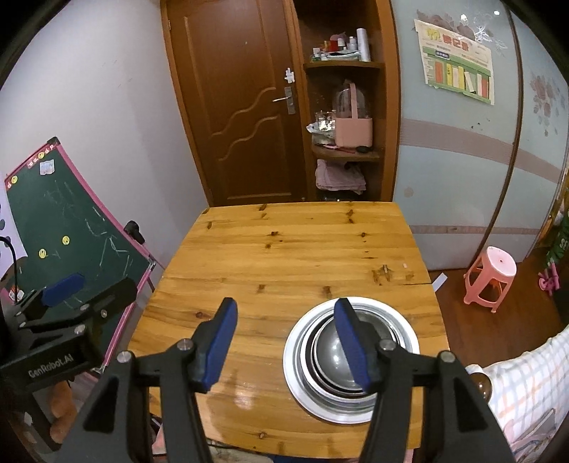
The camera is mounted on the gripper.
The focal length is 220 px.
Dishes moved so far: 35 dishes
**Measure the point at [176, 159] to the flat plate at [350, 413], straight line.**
The point at [176, 159] and the flat plate at [350, 413] sit about 1615 millimetres from each other.

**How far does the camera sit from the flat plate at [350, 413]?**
The camera is separated from the flat plate at [350, 413] by 235 millimetres.

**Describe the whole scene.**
Two black gripper fingers reach over a light wooden table where a metal bowl rests on a white plate. Behind the table are a brown door and open shelves holding various items. A green chalkboard stands on the left, and a pink stool is on the right.

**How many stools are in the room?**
One stool

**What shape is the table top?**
Rectangular

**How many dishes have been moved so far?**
So far, 35 dishes have been moved.

